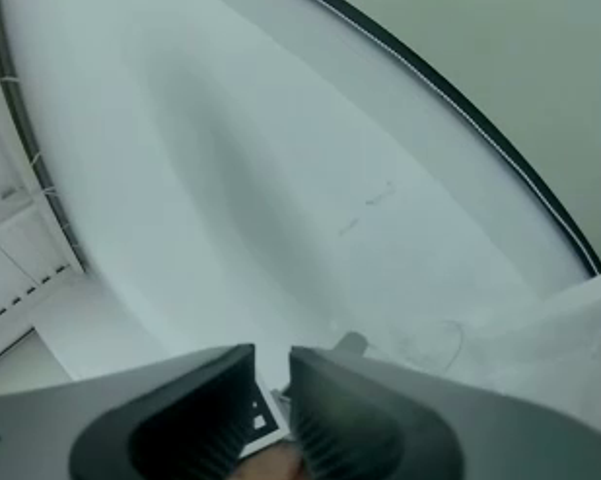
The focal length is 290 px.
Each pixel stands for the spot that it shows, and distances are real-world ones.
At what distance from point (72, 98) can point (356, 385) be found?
102.9 centimetres

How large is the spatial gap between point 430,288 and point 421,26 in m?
0.333

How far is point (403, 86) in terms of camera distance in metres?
0.322

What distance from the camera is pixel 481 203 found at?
27.8 centimetres

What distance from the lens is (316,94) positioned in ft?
0.893

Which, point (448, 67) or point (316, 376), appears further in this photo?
point (448, 67)

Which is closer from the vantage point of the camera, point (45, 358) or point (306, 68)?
point (306, 68)

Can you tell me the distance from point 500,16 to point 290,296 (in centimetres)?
54.1

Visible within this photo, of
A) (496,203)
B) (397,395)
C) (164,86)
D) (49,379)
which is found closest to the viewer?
(397,395)

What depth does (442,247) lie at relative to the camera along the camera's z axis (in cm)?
29.9

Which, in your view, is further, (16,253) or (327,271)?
(16,253)

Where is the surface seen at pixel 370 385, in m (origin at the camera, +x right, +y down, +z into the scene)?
(0.021, 0.043, 0.082)

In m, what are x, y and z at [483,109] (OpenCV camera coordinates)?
(0.244, -0.166, 0.333)

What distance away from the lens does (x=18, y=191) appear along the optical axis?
71.31 inches

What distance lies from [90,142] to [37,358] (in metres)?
4.102

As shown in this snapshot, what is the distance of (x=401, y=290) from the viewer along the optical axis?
37.5cm

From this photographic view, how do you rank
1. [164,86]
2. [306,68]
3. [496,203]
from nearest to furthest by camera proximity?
[306,68] < [496,203] < [164,86]

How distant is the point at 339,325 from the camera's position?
523 millimetres

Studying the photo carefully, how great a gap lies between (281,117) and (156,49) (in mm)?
243

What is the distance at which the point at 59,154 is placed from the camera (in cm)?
120.4

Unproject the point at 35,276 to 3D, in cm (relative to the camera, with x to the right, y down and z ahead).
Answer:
(-325.6, 54.7, 288.3)

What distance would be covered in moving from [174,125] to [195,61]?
147 mm

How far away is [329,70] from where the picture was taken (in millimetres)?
267
